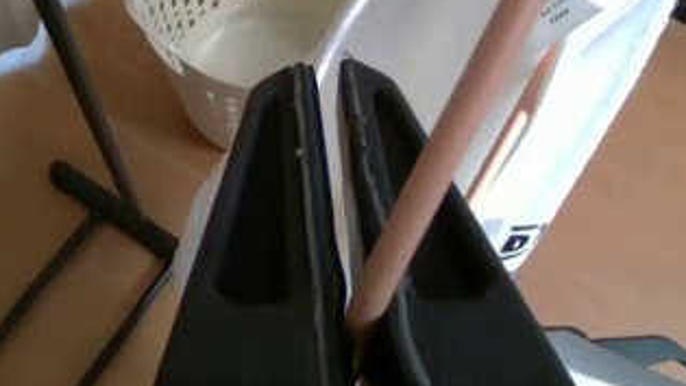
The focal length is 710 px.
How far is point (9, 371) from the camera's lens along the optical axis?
1.079 metres

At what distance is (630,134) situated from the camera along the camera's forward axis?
133.4 cm

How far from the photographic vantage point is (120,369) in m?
1.100

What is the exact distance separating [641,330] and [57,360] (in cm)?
91.6

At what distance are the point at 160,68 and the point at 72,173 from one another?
27.0 cm

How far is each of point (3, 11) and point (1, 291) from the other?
49.3 cm

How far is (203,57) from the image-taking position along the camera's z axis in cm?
129.7

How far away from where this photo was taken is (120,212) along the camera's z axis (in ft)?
3.845

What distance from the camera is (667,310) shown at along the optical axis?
120.3 cm

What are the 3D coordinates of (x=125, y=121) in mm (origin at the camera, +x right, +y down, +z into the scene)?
(-403, -133, 1268)

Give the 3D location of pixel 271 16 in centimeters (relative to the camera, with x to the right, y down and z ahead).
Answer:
(-14.0, -34.1, 133.3)

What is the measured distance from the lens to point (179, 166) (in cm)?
124.8

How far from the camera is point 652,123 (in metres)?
1.344

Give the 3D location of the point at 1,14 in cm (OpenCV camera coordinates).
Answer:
(-61.3, -31.9, 118.7)

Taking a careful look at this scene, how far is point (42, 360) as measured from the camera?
109.0 cm

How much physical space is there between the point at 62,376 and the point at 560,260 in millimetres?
822
